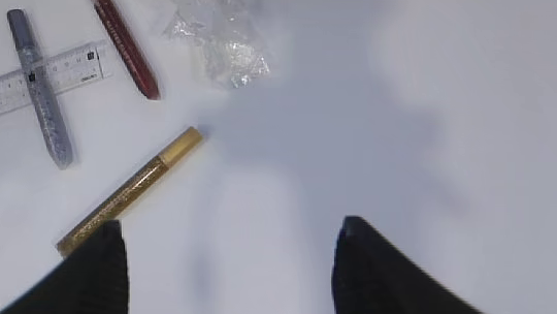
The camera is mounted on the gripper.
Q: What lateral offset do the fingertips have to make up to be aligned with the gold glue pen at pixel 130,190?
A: The lateral move that lines the hand up with the gold glue pen at pixel 130,190 is 0.066 m to the left.
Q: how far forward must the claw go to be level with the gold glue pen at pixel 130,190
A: The axial distance from the jaws to the gold glue pen at pixel 130,190 is 0.210 m.
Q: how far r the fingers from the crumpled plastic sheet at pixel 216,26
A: From the fingertips, the distance to the crumpled plastic sheet at pixel 216,26 comes to 0.277 m.
